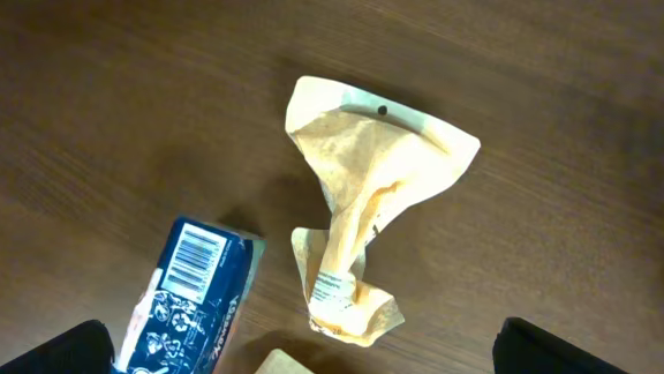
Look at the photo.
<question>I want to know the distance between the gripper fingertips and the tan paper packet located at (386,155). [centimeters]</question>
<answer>The tan paper packet located at (386,155) is 19.6 cm away.</answer>
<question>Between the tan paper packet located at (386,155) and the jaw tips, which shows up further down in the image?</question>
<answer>The jaw tips are further down in the image.</answer>
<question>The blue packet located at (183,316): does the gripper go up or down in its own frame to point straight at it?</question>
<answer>In the tool frame, the vertical direction toward the blue packet located at (183,316) is down.</answer>
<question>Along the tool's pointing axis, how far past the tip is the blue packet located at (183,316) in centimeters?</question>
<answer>Looks like 11.6 cm.</answer>
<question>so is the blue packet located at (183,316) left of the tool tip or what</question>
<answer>yes</answer>
